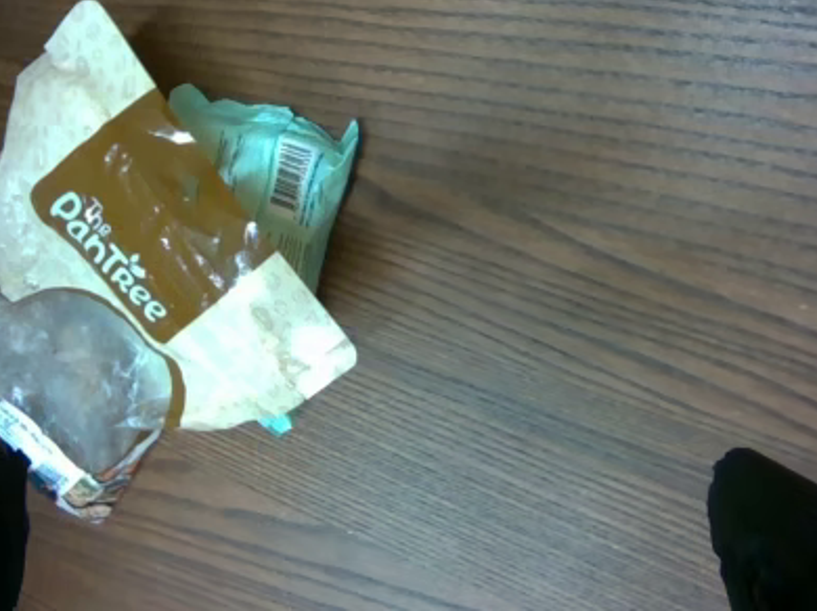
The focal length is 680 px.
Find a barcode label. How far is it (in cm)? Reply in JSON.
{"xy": [296, 160], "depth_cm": 25.1}
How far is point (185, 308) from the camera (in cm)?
22.7
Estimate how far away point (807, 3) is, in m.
0.208
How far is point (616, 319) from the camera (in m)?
0.245
